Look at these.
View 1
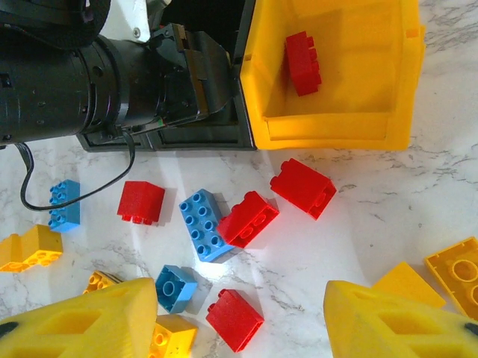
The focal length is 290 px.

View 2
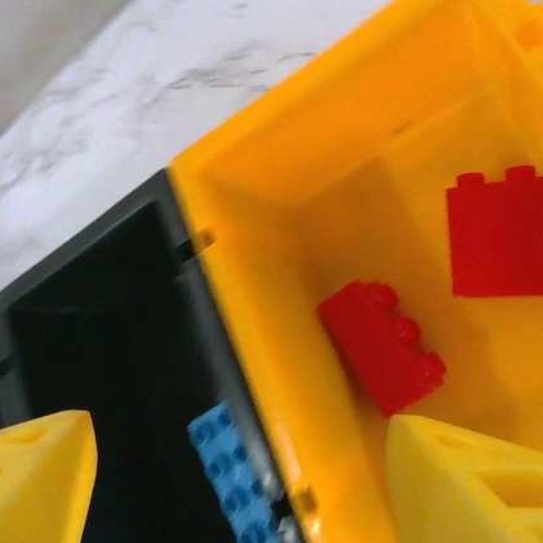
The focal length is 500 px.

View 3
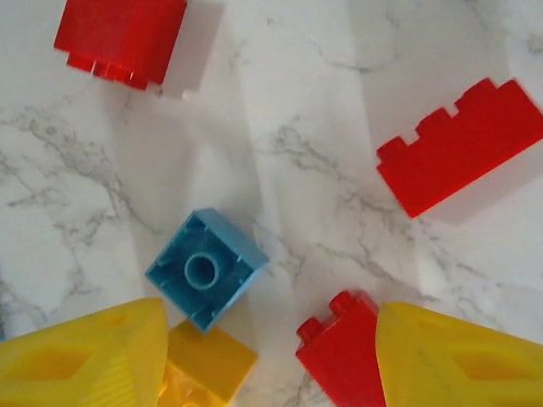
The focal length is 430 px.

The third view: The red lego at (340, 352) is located 6.5cm from the end effector's fingertips.
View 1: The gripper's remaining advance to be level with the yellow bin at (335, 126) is 15.9cm.
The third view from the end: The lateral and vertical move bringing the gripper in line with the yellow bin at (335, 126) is 7.4cm to the right and 1.5cm up.
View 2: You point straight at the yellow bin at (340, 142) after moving 3.9cm to the right and 2.6cm up.
